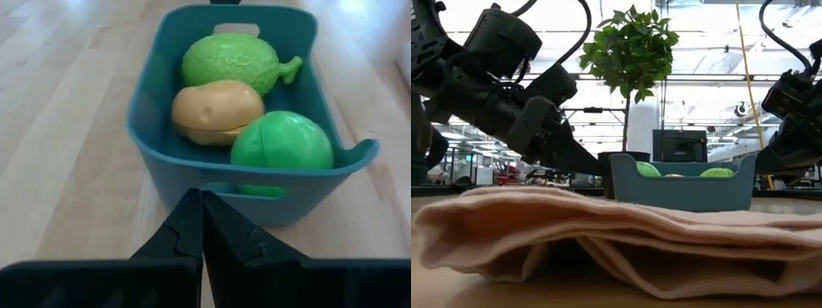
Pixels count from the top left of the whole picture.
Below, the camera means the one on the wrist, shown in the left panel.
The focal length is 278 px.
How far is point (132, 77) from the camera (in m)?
0.252
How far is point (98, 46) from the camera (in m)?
0.295
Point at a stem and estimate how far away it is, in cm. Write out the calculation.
Pixel: (289, 70)
Endpoints: (281, 75), (301, 65)
Apparent size = sqrt((301 - 281)**2 + (75 - 65)**2) = 22 px
Real size ~ 1.5 cm
Distance from the camera = focal length * real size / apparent size = 278 * 1.5 / 22 = 19.0 cm
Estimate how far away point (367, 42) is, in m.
0.284
